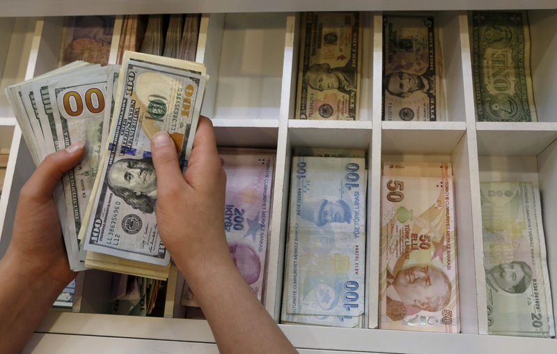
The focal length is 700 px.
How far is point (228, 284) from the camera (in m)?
0.48
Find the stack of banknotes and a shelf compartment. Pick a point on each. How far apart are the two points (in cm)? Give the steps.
Stack of banknotes: pixel (111, 152), depth ≈ 52.9 cm
Shelf compartment: pixel (459, 205), depth ≈ 60.0 cm
Gap in the image plane ≈ 28.5 cm
Depth gap = 60.0 - 52.9 = 7.1 cm
Straight-line distance = √(gap in the image plane² + depth gap²) = √(28.5² + 7.1²) = 29.4 cm
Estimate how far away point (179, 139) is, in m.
0.54
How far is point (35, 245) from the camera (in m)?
0.53
